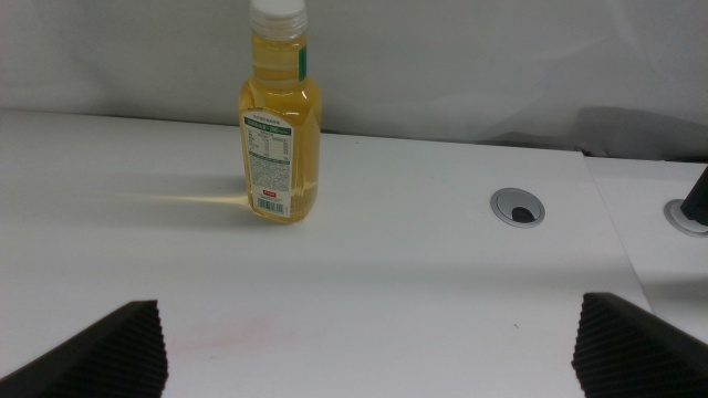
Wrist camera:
Which is the shorter reach from the fingertips, the round grommet near (517, 206) or the bottle?
bottle
